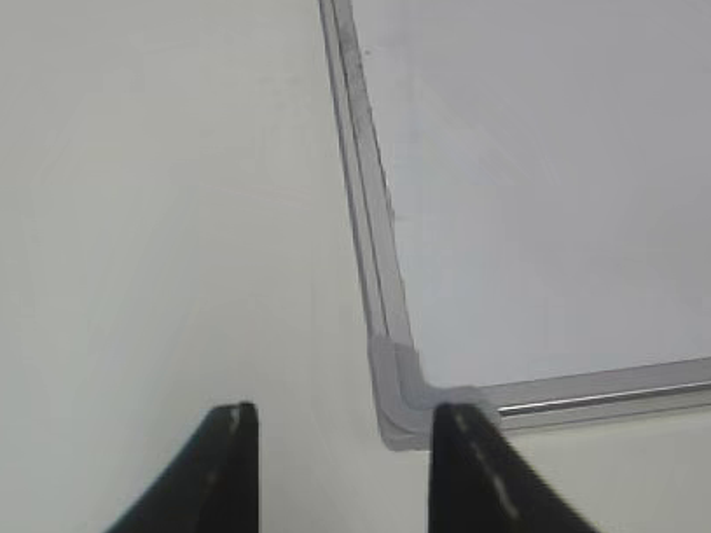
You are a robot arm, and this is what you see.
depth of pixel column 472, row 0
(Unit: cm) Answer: The camera is 51.9 cm from pixel column 472, row 0.
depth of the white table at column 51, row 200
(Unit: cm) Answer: The camera is 45.8 cm from the white table at column 51, row 200.
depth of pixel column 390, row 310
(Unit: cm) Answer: The camera is 39.8 cm from pixel column 390, row 310.
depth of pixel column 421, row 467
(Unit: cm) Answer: The camera is 35.7 cm from pixel column 421, row 467.
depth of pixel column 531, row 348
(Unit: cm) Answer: The camera is 38.0 cm from pixel column 531, row 348.
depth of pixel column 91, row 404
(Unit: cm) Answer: The camera is 38.4 cm from pixel column 91, row 404.
